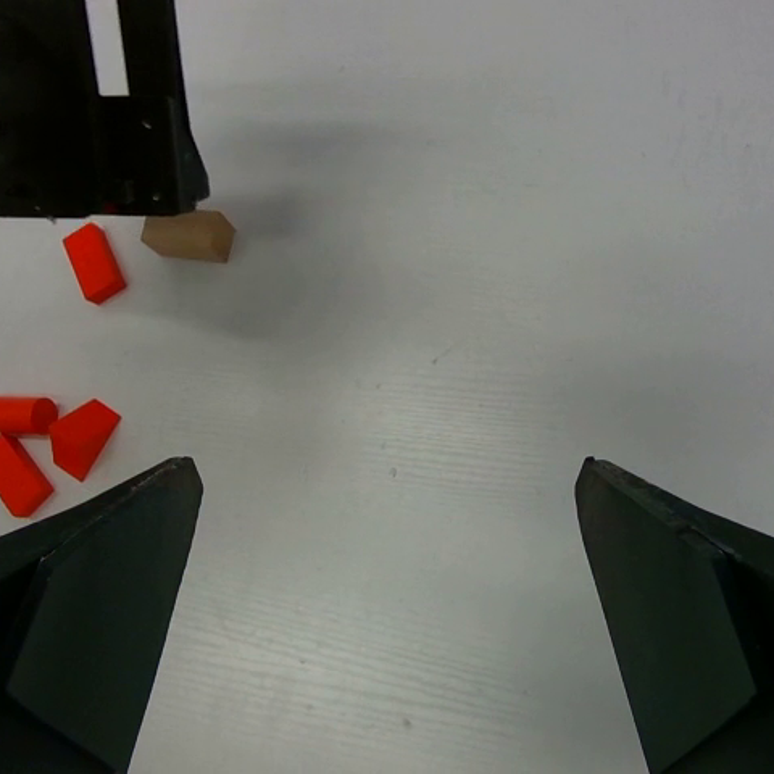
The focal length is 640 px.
Scanning the photo bottom row first and moving up, which gets encountered earlier, the red cylinder located at (7, 415) or the tan block located at (200, 234)? the red cylinder
Putting the red block located at (7, 466) and the tan block located at (200, 234) in a lunchbox without changing their sideways order in the image, on which side does the tan block located at (200, 234) end up: right or left? right
Of the two ends of the x-interval covering the tan block located at (200, 234) and the red cylinder located at (7, 415), which, right or left, is set by the red cylinder located at (7, 415)? left
If the photo is trimmed a little at a time from the bottom, which of the tan block located at (200, 234) or the red block located at (7, 466) gets cut off first? the red block
If someone blew on the red cylinder located at (7, 415) from the side facing away from the middle of the photo, which way would it drift in the image, left or right? right
